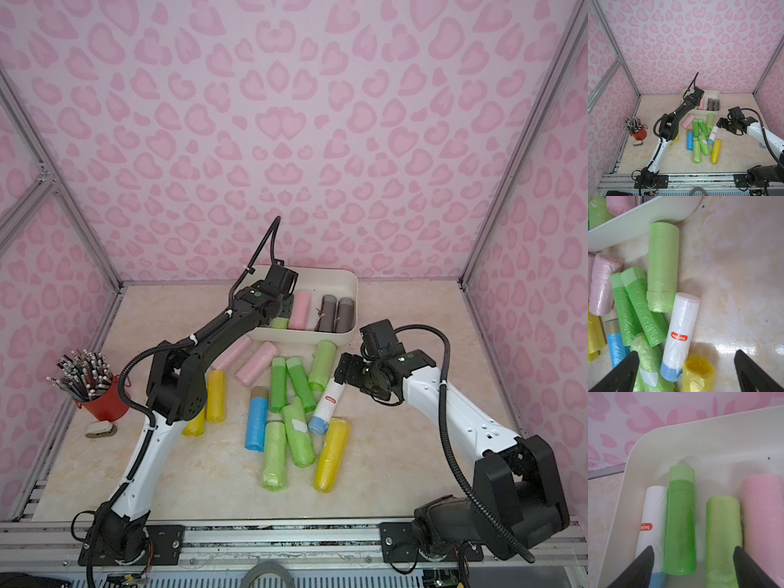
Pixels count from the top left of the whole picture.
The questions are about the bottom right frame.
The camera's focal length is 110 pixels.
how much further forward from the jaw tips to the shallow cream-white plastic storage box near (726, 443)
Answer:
5.2 inches along the approach axis.
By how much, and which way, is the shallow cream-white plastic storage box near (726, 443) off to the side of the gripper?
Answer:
I'd say 2.2 inches to the right.
